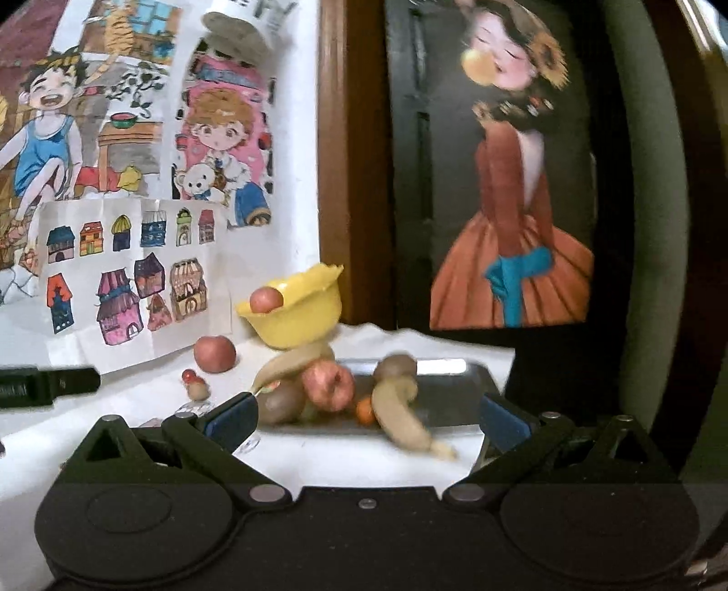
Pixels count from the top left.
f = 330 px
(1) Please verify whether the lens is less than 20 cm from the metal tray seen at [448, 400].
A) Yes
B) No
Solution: B
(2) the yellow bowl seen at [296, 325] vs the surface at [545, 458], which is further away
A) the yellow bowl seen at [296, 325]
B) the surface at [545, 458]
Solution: A
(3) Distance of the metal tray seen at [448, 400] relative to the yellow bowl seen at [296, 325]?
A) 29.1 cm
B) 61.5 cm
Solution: A
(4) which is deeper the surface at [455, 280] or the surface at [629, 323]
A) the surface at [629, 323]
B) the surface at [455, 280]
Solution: A
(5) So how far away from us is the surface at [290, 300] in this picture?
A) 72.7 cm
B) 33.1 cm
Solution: A
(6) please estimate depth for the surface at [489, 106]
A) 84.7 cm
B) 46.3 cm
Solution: A
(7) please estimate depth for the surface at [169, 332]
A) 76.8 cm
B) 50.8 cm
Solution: B
